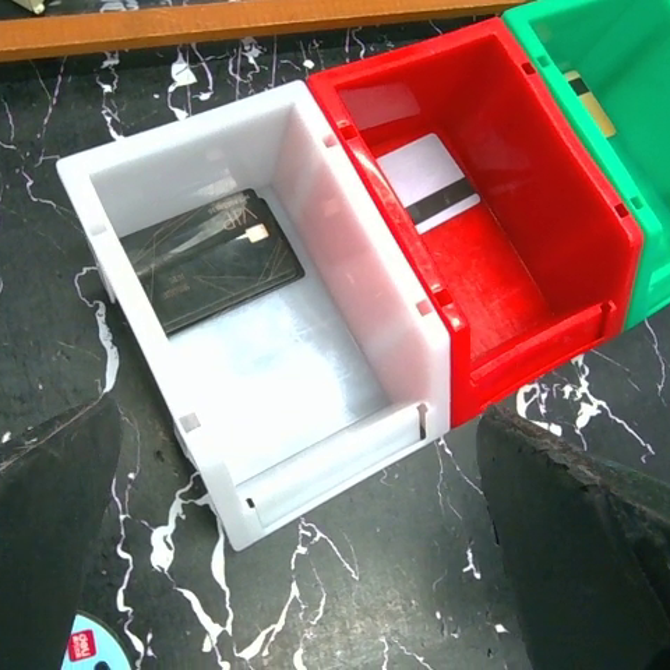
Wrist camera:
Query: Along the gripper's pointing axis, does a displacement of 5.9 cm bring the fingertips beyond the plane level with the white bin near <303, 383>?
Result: nope
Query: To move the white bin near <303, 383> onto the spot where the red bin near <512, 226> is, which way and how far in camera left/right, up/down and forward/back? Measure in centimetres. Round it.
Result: right 13, up 9 and forward 4
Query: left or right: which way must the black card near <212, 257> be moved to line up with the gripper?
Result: right
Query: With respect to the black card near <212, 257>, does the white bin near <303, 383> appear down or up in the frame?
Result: down
